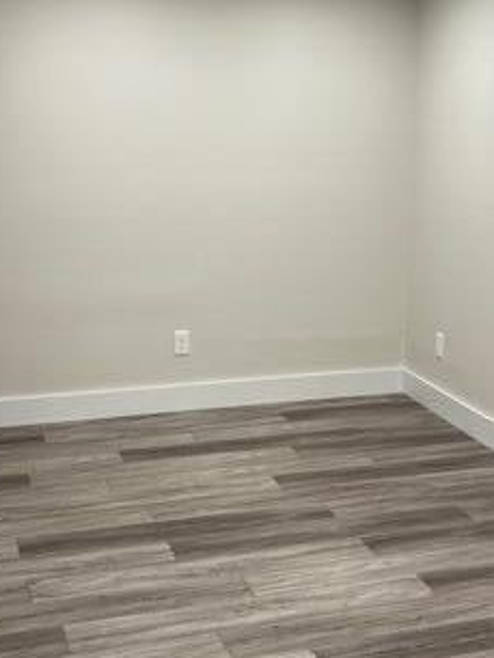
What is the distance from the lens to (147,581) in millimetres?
3665

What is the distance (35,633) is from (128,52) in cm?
282

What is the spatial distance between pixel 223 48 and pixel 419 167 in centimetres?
122

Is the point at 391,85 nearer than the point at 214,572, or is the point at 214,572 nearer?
the point at 214,572

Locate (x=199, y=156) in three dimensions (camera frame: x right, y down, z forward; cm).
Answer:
(-24, -87, 525)

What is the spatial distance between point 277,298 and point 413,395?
935mm

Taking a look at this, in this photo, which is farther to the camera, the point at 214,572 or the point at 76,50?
the point at 76,50

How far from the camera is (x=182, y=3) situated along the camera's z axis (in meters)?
5.05

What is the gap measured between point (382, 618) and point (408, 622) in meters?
0.08

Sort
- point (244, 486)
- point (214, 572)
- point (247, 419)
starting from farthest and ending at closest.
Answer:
1. point (247, 419)
2. point (244, 486)
3. point (214, 572)

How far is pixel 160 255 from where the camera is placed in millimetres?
5318

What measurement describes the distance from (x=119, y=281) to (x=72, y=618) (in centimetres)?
219

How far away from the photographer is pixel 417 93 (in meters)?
5.47

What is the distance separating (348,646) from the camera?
10.6 feet

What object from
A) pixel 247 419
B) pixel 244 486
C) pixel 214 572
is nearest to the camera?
pixel 214 572

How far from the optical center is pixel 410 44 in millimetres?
5429

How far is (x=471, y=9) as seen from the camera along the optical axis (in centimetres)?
486

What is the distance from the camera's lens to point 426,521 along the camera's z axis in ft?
13.7

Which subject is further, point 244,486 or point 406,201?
point 406,201

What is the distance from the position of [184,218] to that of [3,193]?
0.89m

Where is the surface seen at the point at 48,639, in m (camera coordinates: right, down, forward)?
(-0.59, 0.92, 3.29)

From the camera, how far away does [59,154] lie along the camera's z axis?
16.6ft

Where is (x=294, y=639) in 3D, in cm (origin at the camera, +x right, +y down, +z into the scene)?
(15, 93, 327)
